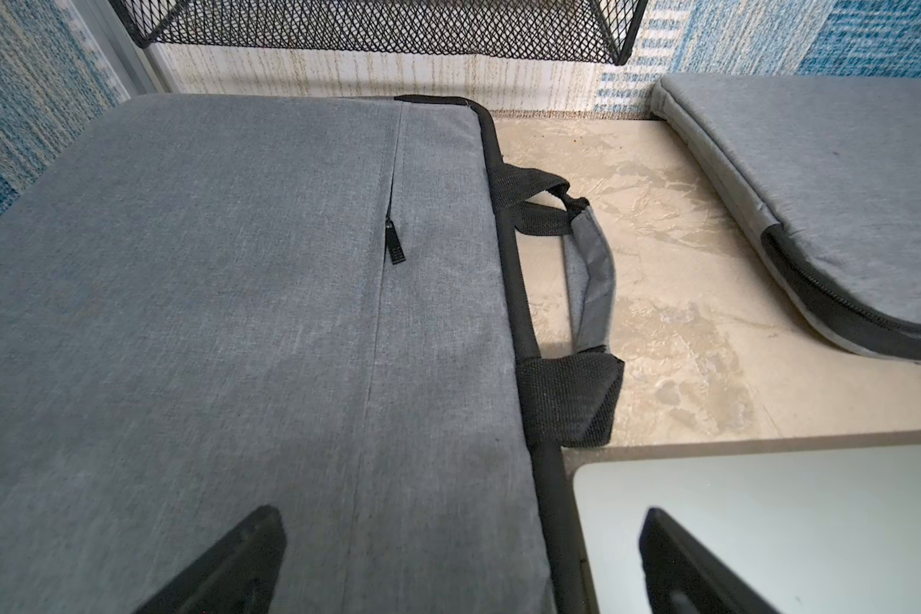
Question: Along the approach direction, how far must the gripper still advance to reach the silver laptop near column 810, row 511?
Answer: 3.9 cm.

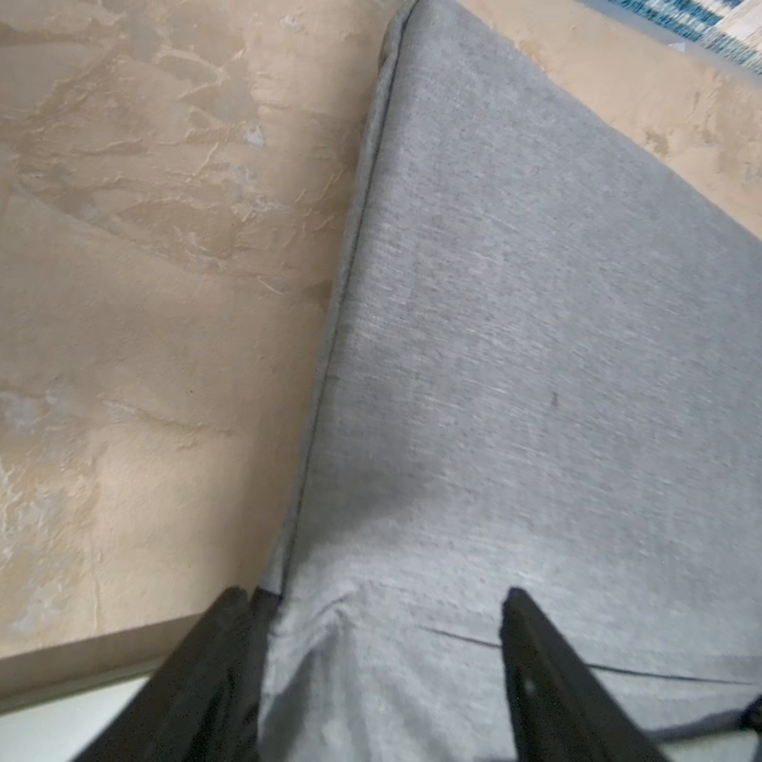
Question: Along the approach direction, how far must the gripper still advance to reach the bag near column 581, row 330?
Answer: 9.1 cm.

